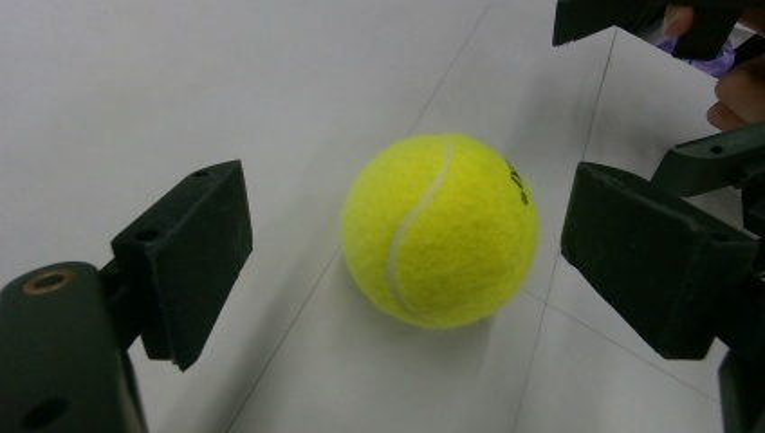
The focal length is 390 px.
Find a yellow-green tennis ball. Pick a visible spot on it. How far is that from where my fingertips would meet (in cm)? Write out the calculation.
Where the fingertips would meet: at (399, 199), depth ≈ 10.8 cm
Yellow-green tennis ball: at (439, 211), depth ≈ 10.9 cm
Forward = object depth - fingertip depth = 10.9 - 10.8 = 0.1 cm
Right of the fingertips ≈ 1.1 cm
Down from the fingertips ≈ 0.3 cm
Straight-line distance = √(forward² + right² + down²) = √(0.1² + 1.1² + 0.3²) = 1.1 cm
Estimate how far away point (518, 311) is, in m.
0.172
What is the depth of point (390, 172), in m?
0.120
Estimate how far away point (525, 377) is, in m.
0.159
